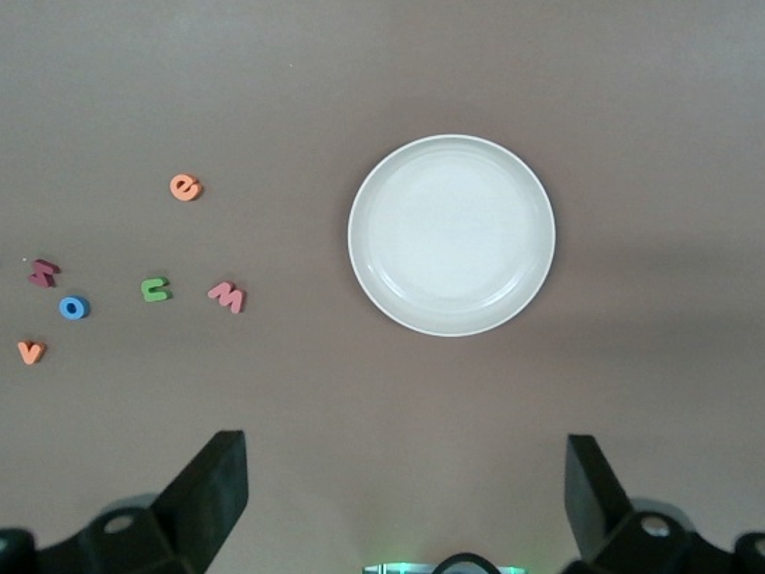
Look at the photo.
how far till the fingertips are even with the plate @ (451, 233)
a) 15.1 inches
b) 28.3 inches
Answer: a) 15.1 inches
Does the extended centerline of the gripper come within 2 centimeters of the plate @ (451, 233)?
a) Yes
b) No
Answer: b) No
